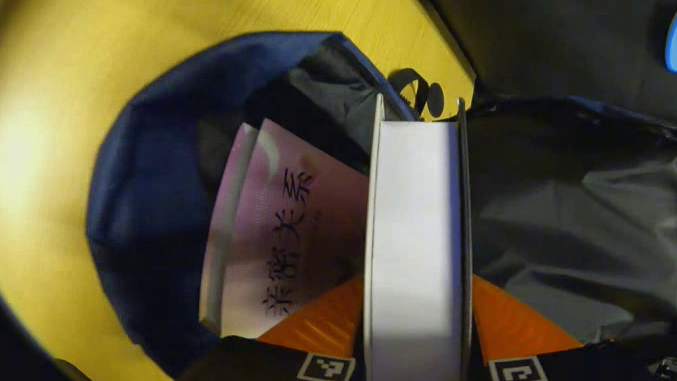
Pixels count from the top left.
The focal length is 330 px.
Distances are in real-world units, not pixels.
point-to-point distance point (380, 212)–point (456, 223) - 2.9 cm
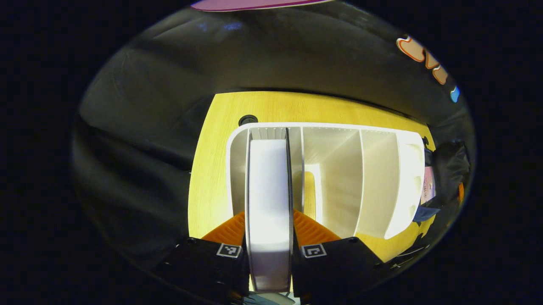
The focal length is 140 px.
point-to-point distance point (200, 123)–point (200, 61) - 26.0 cm
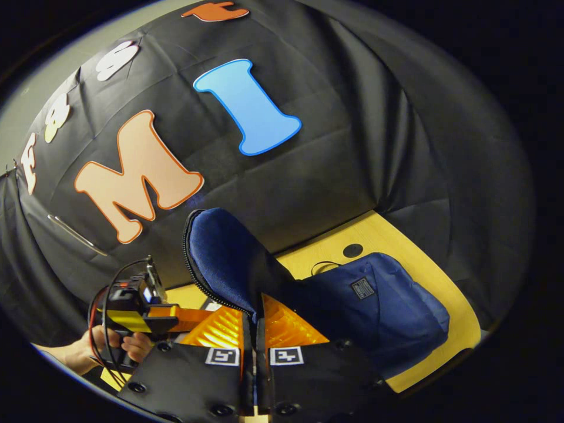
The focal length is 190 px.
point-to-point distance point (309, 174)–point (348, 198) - 14.3 cm
